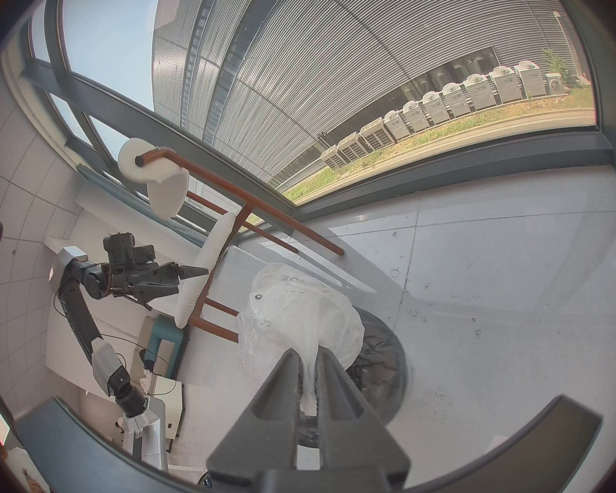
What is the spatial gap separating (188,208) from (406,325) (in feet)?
8.24

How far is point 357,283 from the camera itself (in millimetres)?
580

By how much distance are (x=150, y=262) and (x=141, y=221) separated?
3031 millimetres

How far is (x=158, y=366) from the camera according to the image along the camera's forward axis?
6.520 ft

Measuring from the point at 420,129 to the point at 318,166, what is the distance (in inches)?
17.52

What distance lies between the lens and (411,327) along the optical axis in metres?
0.38

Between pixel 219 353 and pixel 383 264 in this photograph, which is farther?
pixel 219 353

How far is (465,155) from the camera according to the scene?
395mm

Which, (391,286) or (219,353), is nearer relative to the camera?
(391,286)

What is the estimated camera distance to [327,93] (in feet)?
1.52

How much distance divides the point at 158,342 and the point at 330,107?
11.460 feet

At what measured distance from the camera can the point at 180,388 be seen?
1573 millimetres

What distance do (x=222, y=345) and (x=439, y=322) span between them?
1434 millimetres

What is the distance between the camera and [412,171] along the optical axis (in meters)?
0.54

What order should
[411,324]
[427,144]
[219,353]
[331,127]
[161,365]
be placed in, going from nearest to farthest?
[411,324]
[427,144]
[331,127]
[219,353]
[161,365]

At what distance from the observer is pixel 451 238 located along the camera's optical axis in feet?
1.31

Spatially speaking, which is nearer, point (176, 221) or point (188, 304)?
point (188, 304)

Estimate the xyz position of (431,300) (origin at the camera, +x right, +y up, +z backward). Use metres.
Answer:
(0.295, -0.125, -0.374)

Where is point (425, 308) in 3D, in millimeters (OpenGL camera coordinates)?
(281, -145, -376)

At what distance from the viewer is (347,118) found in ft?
1.70

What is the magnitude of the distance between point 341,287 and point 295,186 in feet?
2.05

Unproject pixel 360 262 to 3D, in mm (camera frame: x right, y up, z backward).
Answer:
(180, -53, -617)

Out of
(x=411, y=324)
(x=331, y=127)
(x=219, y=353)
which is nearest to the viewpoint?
(x=411, y=324)
